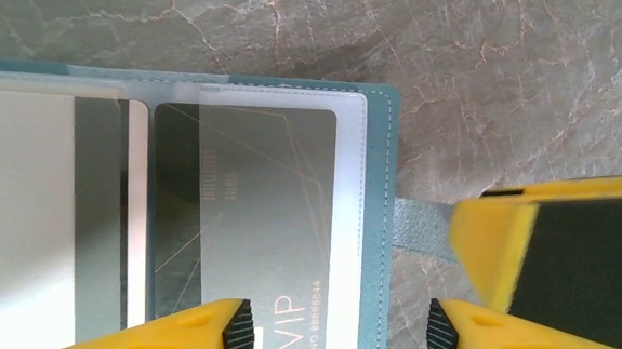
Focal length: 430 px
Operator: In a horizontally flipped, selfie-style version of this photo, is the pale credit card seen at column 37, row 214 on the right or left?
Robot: right
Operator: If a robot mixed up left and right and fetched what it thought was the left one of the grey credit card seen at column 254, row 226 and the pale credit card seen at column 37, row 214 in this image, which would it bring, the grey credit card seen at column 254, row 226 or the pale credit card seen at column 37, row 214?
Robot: the grey credit card
